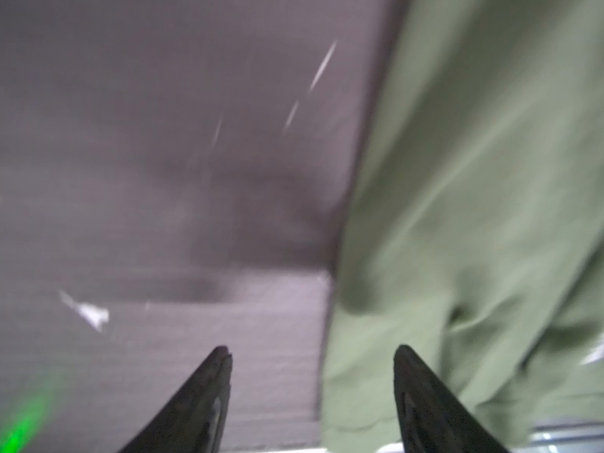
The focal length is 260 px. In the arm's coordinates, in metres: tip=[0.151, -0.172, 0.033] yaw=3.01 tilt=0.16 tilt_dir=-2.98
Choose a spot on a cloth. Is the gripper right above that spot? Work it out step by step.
Cloth: at (507, 241)
Spot straight below the gripper: (293, 313)
Offset right in the image ≈ 0.084 m
Offset up in the image ≈ 0.035 m
Image right, in the arm's axes = (cos(yaw), sin(yaw)) = (cos(3.01), sin(3.01)) = (-0.991, 0.131)
Image up, in the arm's axes = (-sin(yaw), cos(yaw)) = (-0.131, -0.991)
Move = offset right × image right + offset up × image up = 0.084 × (-0.991, 0.131) + 0.035 × (-0.131, -0.991) = (-0.088, -0.024) m
Target = tip + move = (0.151, -0.172) + (-0.088, -0.024) = (0.063, -0.196) m
Distance to move = √((-0.088)² + (-0.024)²) = 0.091 m
Lined up (within 0.02 m)? 0.091 ≥ 0.02, so no
